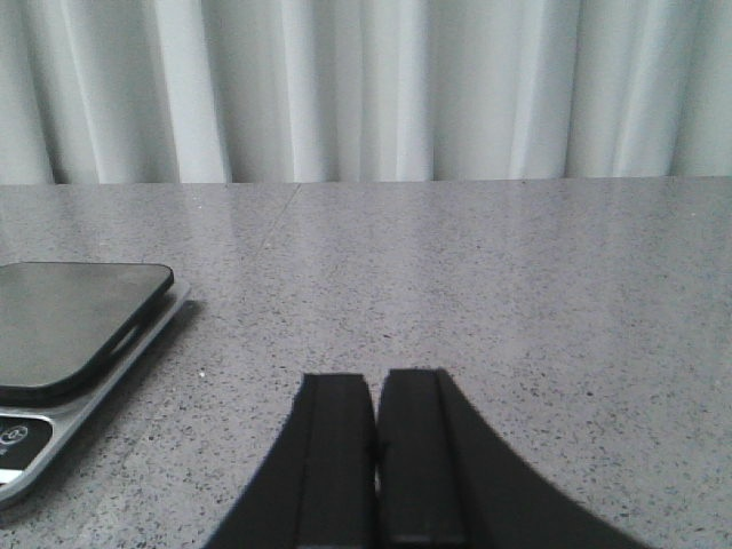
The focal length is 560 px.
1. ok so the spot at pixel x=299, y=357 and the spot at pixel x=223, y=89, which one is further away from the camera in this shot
The spot at pixel x=223, y=89
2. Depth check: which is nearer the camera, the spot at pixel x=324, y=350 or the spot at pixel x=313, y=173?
The spot at pixel x=324, y=350
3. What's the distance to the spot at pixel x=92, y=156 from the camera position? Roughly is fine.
0.74 m
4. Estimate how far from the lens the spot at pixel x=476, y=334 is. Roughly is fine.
0.37 m
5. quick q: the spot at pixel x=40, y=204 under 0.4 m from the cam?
No
